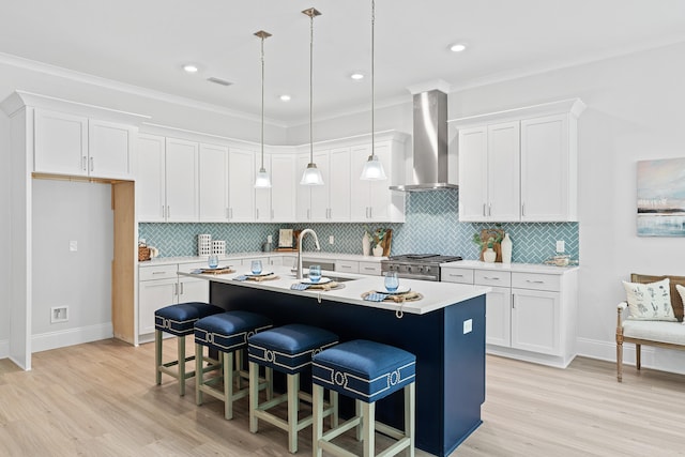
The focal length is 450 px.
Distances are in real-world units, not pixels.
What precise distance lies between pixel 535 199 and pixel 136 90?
4.76 m

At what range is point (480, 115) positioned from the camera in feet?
16.6

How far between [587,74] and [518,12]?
4.81 feet

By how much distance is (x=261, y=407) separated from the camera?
9.70 feet

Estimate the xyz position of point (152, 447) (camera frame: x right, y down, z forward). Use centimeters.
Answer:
(-116, 133, 273)

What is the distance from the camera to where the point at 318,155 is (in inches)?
254

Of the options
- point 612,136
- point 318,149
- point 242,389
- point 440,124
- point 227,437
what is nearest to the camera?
point 227,437

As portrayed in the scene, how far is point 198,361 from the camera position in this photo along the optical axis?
3395mm

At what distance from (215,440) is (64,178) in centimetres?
349

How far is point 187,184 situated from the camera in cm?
564

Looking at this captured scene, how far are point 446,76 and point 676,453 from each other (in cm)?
396

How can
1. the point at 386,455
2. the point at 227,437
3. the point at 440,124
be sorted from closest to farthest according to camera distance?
the point at 386,455, the point at 227,437, the point at 440,124

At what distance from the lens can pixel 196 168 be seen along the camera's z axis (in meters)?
5.73

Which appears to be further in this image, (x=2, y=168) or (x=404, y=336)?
(x=2, y=168)

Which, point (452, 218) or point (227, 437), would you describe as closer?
point (227, 437)

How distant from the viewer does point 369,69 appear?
4867mm

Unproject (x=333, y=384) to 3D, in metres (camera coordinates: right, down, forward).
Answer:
(-0.05, 0.84, 2.40)

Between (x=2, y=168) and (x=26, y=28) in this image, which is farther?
(x=2, y=168)

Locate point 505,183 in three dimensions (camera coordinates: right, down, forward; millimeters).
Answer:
(1719, -473, 4723)

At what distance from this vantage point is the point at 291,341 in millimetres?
2697

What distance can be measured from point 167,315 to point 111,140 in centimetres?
225

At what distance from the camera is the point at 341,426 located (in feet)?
8.58

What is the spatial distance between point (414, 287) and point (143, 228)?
389 centimetres
